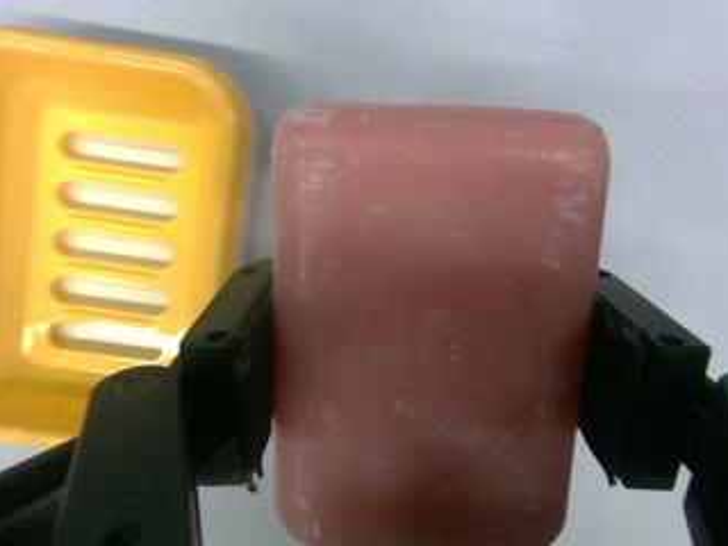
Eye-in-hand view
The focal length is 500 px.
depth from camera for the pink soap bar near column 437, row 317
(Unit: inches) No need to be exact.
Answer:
Measured from the camera, the pink soap bar near column 437, row 317 is 3 inches away.
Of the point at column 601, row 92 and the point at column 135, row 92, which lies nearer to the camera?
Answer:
Measured from the camera, the closer of the point at column 601, row 92 and the point at column 135, row 92 is the point at column 135, row 92.
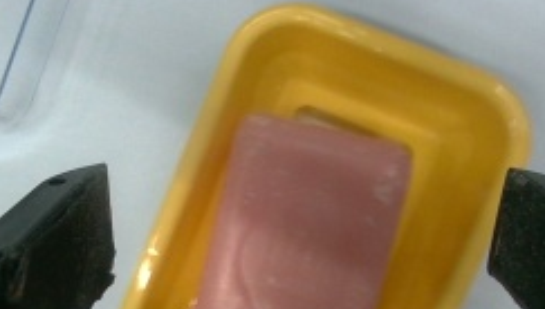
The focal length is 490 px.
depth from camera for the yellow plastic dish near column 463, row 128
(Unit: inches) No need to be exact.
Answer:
Measured from the camera, the yellow plastic dish near column 463, row 128 is 6 inches away.
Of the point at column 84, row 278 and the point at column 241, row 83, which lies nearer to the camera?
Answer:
Measured from the camera, the closer of the point at column 84, row 278 and the point at column 241, row 83 is the point at column 84, row 278.
